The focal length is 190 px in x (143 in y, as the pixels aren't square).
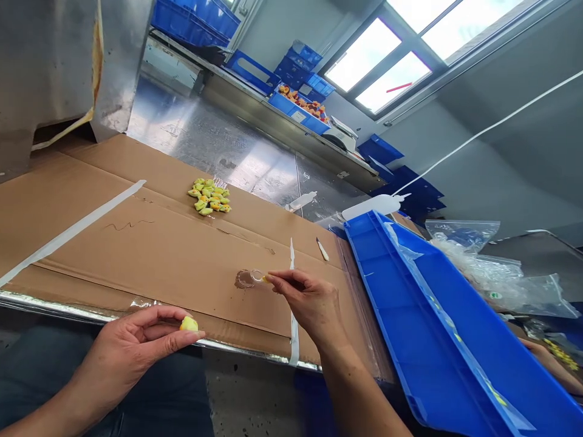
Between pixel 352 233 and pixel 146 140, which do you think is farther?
pixel 352 233

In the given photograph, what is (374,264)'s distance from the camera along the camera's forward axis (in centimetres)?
62.2

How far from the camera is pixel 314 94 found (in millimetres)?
2315

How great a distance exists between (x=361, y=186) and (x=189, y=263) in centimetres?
151.3

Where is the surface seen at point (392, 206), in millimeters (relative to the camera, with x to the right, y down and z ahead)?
(331, -57, 838)

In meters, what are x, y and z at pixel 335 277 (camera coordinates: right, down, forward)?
(0.094, 0.188, 0.522)

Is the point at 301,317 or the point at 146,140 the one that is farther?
the point at 146,140

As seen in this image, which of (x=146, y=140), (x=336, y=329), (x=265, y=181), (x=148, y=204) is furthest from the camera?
(x=265, y=181)

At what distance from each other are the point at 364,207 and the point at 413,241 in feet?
0.786

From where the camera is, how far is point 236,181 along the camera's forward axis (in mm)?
521

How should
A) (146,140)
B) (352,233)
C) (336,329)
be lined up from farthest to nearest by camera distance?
(352,233) > (146,140) > (336,329)

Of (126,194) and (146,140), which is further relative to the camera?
(146,140)

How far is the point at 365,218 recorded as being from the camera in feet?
2.423

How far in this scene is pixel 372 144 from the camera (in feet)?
11.009

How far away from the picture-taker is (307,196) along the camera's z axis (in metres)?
0.610

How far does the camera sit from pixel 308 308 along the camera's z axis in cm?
24.7

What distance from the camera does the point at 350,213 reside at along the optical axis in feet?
2.880

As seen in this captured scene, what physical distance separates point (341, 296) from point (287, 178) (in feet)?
1.728

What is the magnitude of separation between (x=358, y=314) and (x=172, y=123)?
5.064 ft

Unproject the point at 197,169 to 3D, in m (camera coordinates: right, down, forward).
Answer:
(-0.239, -0.170, 0.441)

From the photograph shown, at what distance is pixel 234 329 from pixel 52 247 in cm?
27.6

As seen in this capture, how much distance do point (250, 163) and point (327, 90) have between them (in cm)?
244.0

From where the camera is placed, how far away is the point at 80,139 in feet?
0.814
